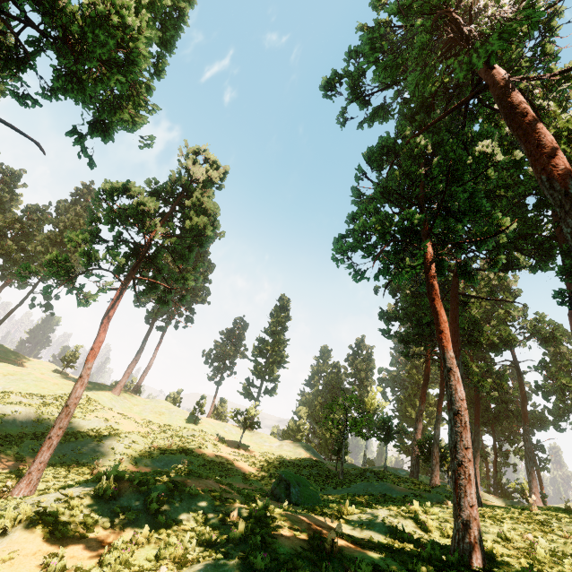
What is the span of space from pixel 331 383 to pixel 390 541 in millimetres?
57641

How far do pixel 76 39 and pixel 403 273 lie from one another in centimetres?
1330

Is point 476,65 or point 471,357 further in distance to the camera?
point 471,357

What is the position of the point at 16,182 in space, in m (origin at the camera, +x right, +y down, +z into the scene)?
(-47.67, -18.32, 50.74)

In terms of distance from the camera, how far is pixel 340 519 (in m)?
10.3

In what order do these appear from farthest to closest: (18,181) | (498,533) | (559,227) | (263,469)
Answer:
(18,181)
(263,469)
(559,227)
(498,533)

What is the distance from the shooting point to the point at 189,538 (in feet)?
27.6

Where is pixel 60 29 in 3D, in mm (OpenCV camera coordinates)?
(-7179, -8176, 9132)

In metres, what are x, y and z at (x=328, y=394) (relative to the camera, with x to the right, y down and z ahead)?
(9.03, 23.13, 60.91)

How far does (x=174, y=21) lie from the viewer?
14.6 metres

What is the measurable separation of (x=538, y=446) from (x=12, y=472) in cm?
7558

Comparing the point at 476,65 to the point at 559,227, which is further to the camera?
the point at 559,227

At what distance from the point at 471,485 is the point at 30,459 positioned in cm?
2424

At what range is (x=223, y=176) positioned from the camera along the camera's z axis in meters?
24.7

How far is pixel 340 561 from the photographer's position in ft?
24.0

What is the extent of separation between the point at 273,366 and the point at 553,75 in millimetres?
43089

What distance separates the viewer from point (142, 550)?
24.7 ft

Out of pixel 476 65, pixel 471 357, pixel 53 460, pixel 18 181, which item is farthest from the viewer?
pixel 18 181

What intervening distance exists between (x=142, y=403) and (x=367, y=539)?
38518mm

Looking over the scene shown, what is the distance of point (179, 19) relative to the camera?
15.6 m

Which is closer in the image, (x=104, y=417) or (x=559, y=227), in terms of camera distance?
(x=559, y=227)

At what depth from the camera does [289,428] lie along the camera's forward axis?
56.0 m

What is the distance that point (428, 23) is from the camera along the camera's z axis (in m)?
13.1
